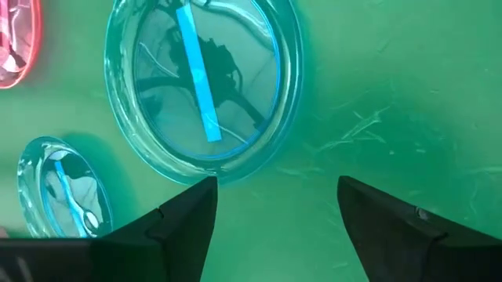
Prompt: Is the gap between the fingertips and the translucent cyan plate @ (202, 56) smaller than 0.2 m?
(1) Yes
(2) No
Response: (1) Yes

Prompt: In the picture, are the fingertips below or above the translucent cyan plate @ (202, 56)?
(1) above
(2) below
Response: (2) below

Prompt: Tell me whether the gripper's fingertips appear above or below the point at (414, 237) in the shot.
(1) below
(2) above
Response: (2) above

